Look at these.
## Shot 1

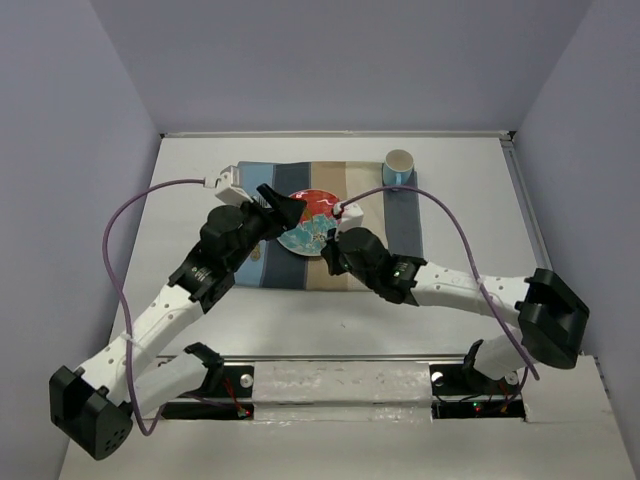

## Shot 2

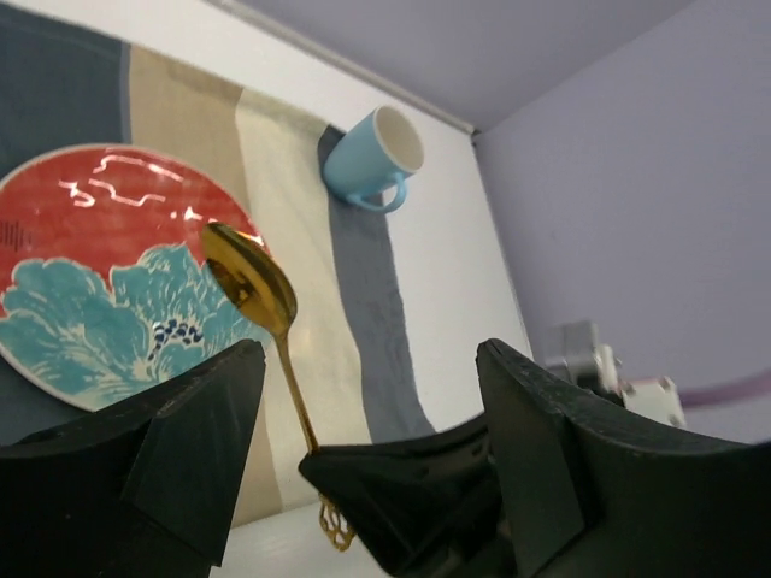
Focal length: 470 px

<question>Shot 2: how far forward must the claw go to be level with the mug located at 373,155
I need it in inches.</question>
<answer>About 13.5 inches along the axis.</answer>
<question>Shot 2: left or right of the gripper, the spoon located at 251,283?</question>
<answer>Easy: left.</answer>
